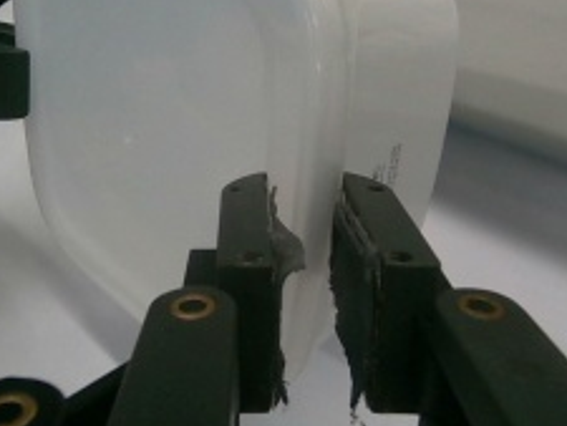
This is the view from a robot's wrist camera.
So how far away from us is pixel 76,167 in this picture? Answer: Roughly 0.182 m from the viewpoint.
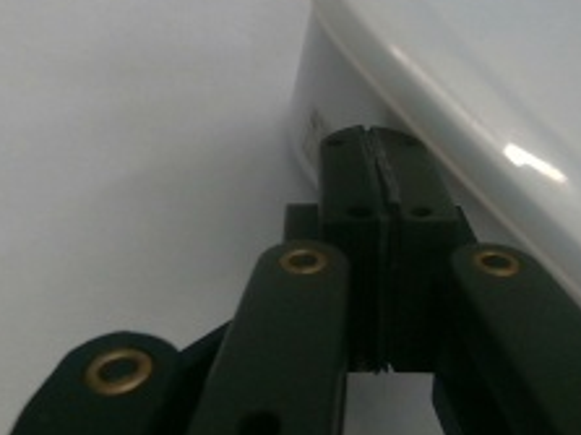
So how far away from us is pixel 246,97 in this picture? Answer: Roughly 0.158 m from the viewpoint.
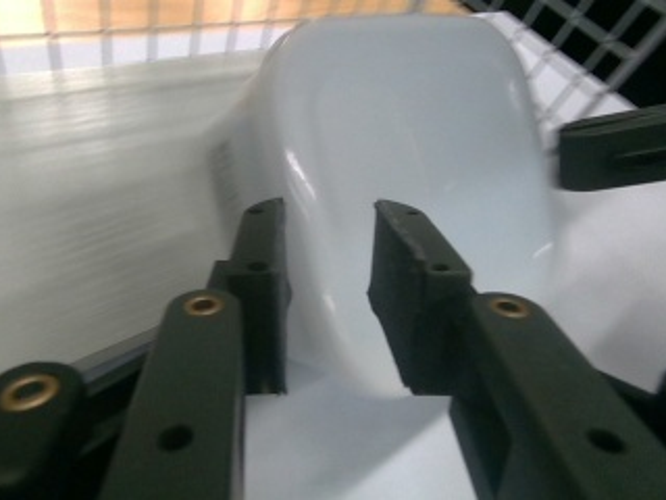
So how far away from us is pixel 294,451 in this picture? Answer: Roughly 0.160 m from the viewpoint.
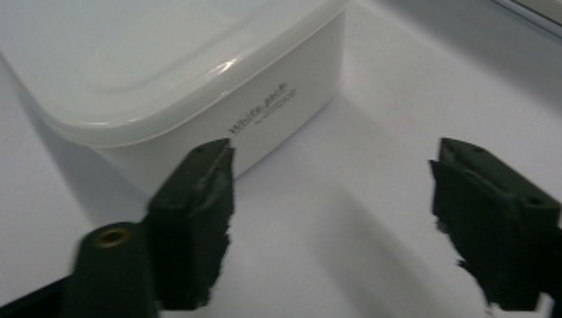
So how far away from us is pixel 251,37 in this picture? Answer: Roughly 0.108 m from the viewpoint.
